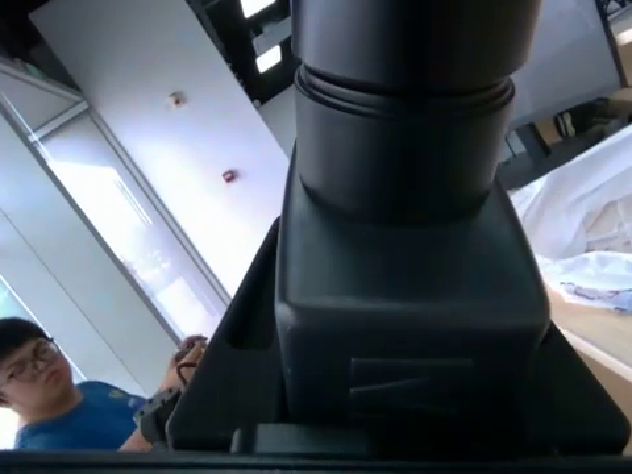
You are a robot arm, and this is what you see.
What is the Euclidean distance between the surface at (348, 157) and the surface at (365, 279), in mm? No need to be exact.
Answer: 19 mm.
I want to know how far the surface at (396, 186) is from the camera.
A. 116 mm
B. 36 mm
C. 65 mm
D. 206 mm
Answer: C. 65 mm
Say which is more distant from the camera: the surface at (149, 175) or the surface at (411, 364).
A. the surface at (411, 364)
B. the surface at (149, 175)
Answer: B. the surface at (149, 175)
Find the distance between the surface at (472, 133) and the camera.
A. 133 mm
B. 197 mm
C. 90 mm
D. 61 mm
Answer: D. 61 mm
Give me the range from the camera to the surface at (137, 124).
A. 1557 mm
B. 3094 mm
Answer: B. 3094 mm
Need depth of the surface at (365, 279) from the camera.
A. 61 mm
B. 33 mm
Answer: A. 61 mm
Find the depth of the surface at (348, 157).
A. 65 mm
B. 18 mm
C. 42 mm
D. 28 mm
Answer: A. 65 mm
